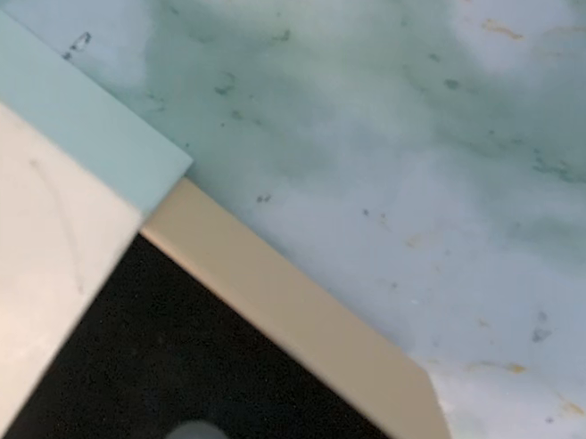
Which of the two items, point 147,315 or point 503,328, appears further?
point 503,328

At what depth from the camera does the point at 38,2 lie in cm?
10.7

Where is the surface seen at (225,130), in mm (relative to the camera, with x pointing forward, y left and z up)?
(114, 14, 16)

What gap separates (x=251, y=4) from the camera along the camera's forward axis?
0.11 meters

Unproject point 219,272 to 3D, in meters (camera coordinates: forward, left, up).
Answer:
(0.089, 0.011, -0.007)

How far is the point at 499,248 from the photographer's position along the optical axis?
121 mm

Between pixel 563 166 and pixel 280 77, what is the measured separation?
0.05 metres

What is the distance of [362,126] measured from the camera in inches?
4.51

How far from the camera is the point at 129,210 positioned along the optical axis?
0.268ft

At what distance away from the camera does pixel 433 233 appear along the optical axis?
0.394 feet

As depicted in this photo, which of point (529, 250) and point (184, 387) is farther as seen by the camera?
point (529, 250)

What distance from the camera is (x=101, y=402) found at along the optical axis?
0.318ft

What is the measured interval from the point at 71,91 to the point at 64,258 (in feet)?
0.11

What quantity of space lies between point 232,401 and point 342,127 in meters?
0.05

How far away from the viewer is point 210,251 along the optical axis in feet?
0.31

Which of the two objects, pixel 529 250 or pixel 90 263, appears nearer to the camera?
pixel 90 263

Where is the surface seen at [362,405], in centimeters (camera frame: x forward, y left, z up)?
(9.0, -0.9, -2.4)

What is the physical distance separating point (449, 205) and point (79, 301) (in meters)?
0.07

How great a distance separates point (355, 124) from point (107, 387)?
2.42 inches

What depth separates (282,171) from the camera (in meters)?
0.12

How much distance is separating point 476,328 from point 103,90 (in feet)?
0.27
